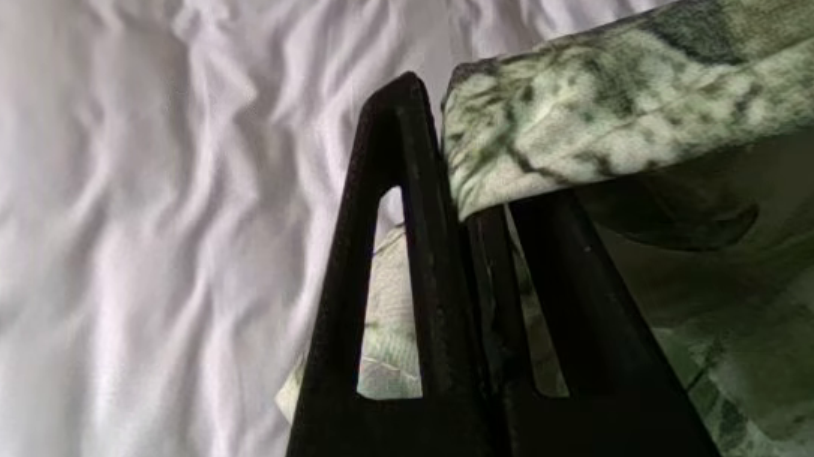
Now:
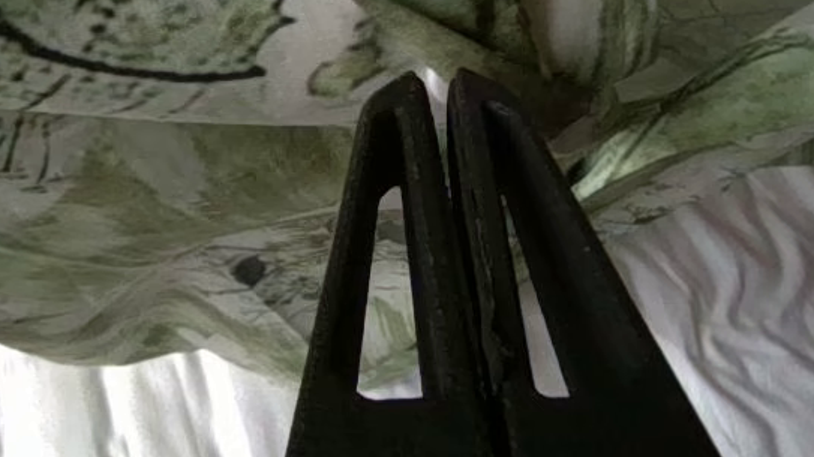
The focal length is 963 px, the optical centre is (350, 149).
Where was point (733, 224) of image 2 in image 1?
out of view
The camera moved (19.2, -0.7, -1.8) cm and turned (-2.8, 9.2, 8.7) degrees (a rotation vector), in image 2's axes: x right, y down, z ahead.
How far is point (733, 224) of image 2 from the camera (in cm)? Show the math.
Match in image 1: out of view, so can't triangulate
Estimated depth ≈ 73.7 cm
